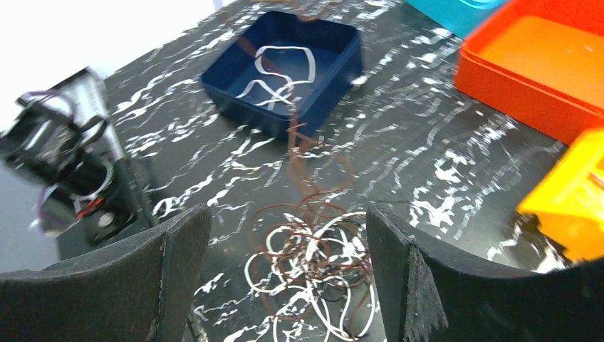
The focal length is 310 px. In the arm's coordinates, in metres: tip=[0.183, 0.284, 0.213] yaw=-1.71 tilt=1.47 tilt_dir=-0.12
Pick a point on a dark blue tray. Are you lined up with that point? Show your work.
Dark blue tray: at (332, 38)
Where the gripper would land if it went straight down: (338, 298)
Offset right in the picture ~ 0.027 m
Offset up in the picture ~ 0.370 m
Picture right, in the arm's axes = (cos(yaw), sin(yaw)) = (cos(-1.71), sin(-1.71)) = (-0.139, -0.990)
Picture up, in the arm's axes = (-sin(yaw), cos(yaw)) = (0.990, -0.139)
Move = offset right * picture right + offset up * picture up = 0.027 * (-0.139, -0.990) + 0.370 * (0.990, -0.139) = (0.363, -0.078) m
New position = tip + move = (0.183, 0.284) + (0.363, -0.078) = (0.546, 0.206) m
Distance to move = sqrt(0.363**2 + (-0.078)**2) = 0.371 m
Lined up (within 0.02 m)? 0.371 >= 0.02, so no
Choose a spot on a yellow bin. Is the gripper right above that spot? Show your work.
Yellow bin: at (565, 201)
Where the gripper would land if it went straight down: (338, 298)
Offset right in the picture ~ 0.217 m
Offset up in the picture ~ 0.061 m
Picture right, in the arm's axes = (cos(yaw), sin(yaw)) = (cos(-1.71), sin(-1.71)) = (-0.139, -0.990)
Picture up, in the arm's axes = (-sin(yaw), cos(yaw)) = (0.990, -0.139)
Move = offset right * picture right + offset up * picture up = 0.217 * (-0.139, -0.990) + 0.061 * (0.990, -0.139) = (0.030, -0.223) m
New position = tip + move = (0.183, 0.284) + (0.030, -0.223) = (0.213, 0.061) m
Distance to move = sqrt(0.030**2 + (-0.223)**2) = 0.225 m
Lined up (within 0.02 m)? 0.225 >= 0.02, so no
